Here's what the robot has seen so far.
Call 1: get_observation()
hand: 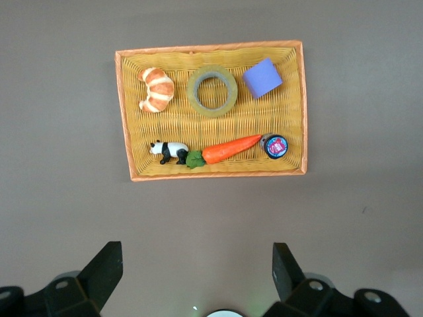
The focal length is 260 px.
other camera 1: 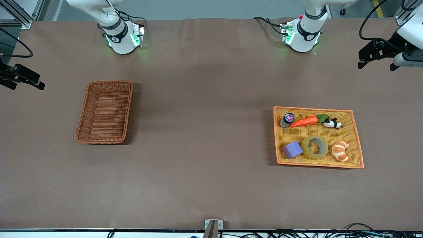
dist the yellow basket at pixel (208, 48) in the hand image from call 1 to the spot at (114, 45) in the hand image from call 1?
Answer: The distance separating the yellow basket at pixel (208, 48) in the hand image from call 1 and the spot at (114, 45) in the hand image from call 1 is roughly 23.5 centimeters.
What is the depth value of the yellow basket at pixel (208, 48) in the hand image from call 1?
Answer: The camera is separated from the yellow basket at pixel (208, 48) in the hand image from call 1 by 53.8 centimeters.
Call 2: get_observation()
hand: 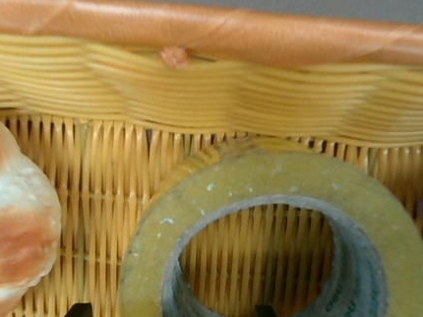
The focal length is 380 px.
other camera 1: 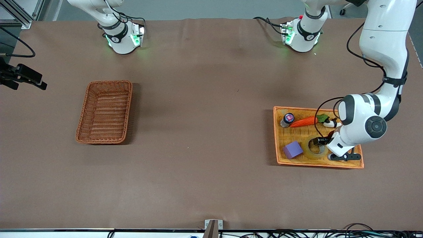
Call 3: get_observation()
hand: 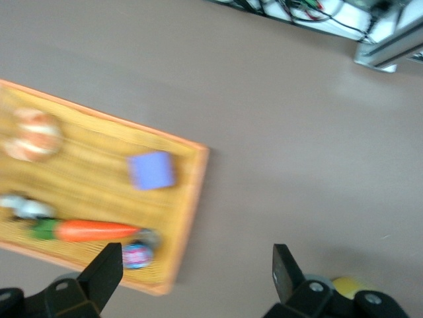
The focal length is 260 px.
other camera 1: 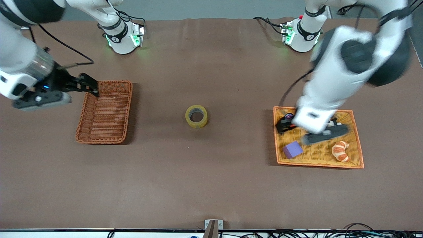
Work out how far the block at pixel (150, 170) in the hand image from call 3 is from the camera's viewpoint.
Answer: The block at pixel (150, 170) in the hand image from call 3 has a depth from the camera of 44.8 centimeters.
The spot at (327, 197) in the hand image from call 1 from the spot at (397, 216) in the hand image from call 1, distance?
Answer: The spot at (327, 197) in the hand image from call 1 and the spot at (397, 216) in the hand image from call 1 are 18.4 centimeters apart.
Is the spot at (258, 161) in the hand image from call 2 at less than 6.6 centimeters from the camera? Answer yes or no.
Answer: no
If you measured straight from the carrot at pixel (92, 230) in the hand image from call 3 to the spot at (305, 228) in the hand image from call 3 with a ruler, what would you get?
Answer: The direct distance between the carrot at pixel (92, 230) in the hand image from call 3 and the spot at (305, 228) in the hand image from call 3 works out to 42.8 centimeters.
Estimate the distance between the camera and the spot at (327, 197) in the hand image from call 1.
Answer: From where the picture was taken, the spot at (327, 197) in the hand image from call 1 is about 63.8 centimeters away.
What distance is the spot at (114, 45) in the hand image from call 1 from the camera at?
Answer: The camera is separated from the spot at (114, 45) in the hand image from call 1 by 59.9 centimeters.
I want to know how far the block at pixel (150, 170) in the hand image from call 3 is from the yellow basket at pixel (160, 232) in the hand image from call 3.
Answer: Between the block at pixel (150, 170) in the hand image from call 3 and the yellow basket at pixel (160, 232) in the hand image from call 3, the distance is 14.4 centimeters.
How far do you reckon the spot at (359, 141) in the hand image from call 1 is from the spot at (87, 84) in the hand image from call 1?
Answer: As the crow flies, the spot at (359, 141) in the hand image from call 1 to the spot at (87, 84) in the hand image from call 1 is 67.0 centimeters.
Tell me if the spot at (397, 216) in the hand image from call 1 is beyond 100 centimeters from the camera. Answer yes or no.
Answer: no
